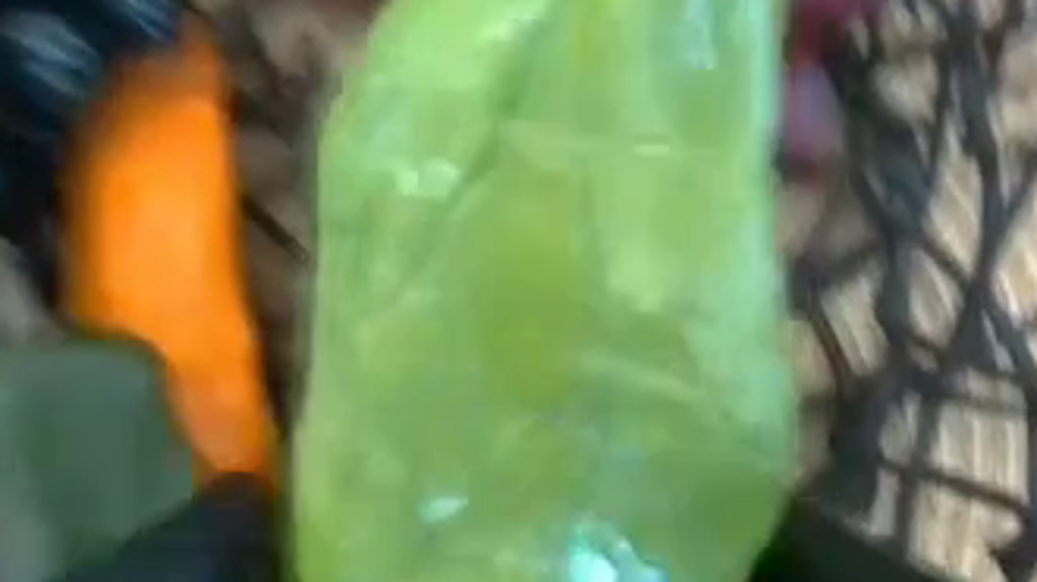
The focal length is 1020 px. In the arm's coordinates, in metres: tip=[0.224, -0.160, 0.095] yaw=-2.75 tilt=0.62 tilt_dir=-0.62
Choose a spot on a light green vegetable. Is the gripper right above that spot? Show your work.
Light green vegetable: at (542, 397)
Where the gripper would land: (479, 513)
Error right in the image ≈ 0.012 m
Error up in the image ≈ 0.010 m
Image right, in the arm's axes = (cos(yaw), sin(yaw)) = (cos(-2.75), sin(-2.75)) = (-0.924, -0.382)
Image up, in the arm's axes = (-sin(yaw), cos(yaw)) = (0.382, -0.924)
Move = error right × image right + error up × image up = 0.012 × (-0.924, -0.382) + 0.010 × (0.382, -0.924) = (-0.007, -0.014) m
Target = tip + move = (0.224, -0.160) + (-0.007, -0.014) = (0.217, -0.174) m
Distance to move = √((-0.007)² + (-0.014)²) = 0.016 m
Lined up (within 0.02 m)? 0.016 < 0.02, so yes
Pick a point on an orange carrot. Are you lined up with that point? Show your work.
Orange carrot: at (158, 240)
Where the gripper would land: (479, 513)
Error right in the image ≈ -0.068 m
Error up in the image ≈ 0.045 m
Image right, in the arm's axes = (cos(yaw), sin(yaw)) = (cos(-2.75), sin(-2.75)) = (-0.924, -0.382)
Image up, in the arm's axes = (-sin(yaw), cos(yaw)) = (0.382, -0.924)
Move = error right × image right + error up × image up = -0.068 × (-0.924, -0.382) + 0.045 × (0.382, -0.924) = (0.080, -0.016) m
Target = tip + move = (0.224, -0.160) + (0.080, -0.016) = (0.304, -0.176) m
Distance to move = √(0.080² + (-0.016)²) = 0.082 m
Lined up (within 0.02 m)? 0.082 ≥ 0.02, so no
